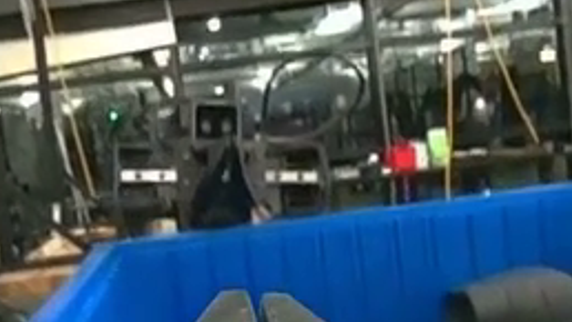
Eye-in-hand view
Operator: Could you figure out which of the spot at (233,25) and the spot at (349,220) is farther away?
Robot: The spot at (233,25).
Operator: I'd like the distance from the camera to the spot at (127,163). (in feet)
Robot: 2.0 ft.
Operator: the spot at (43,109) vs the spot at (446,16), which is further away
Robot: The spot at (446,16).
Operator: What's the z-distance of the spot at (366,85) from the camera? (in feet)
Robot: 19.3 ft.
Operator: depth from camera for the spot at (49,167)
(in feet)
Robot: 13.2 ft.
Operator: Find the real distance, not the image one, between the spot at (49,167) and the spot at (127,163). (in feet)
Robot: 11.9 ft.
